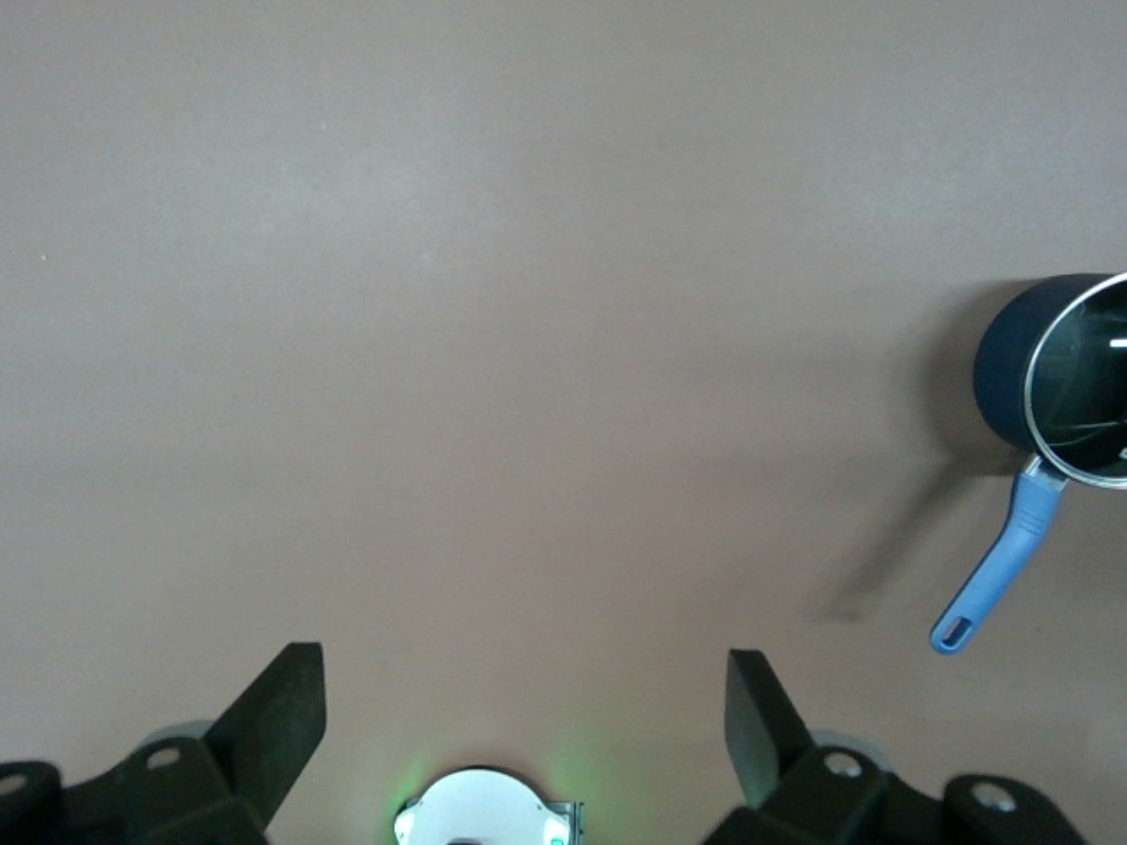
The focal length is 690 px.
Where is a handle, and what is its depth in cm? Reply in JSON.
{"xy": [1039, 484], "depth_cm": 54.4}
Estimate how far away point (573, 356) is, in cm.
61.5
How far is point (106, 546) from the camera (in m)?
0.684
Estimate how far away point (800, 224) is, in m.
0.579
